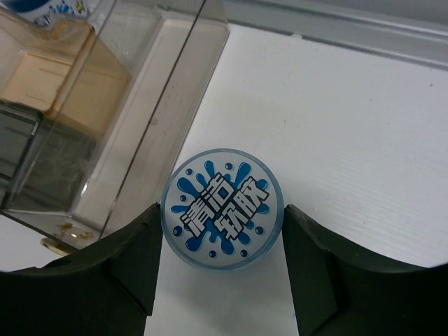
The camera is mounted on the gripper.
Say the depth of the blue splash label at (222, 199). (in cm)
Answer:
Roughly 14.2cm.
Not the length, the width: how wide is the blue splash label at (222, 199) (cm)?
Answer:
Roughly 6.2cm.
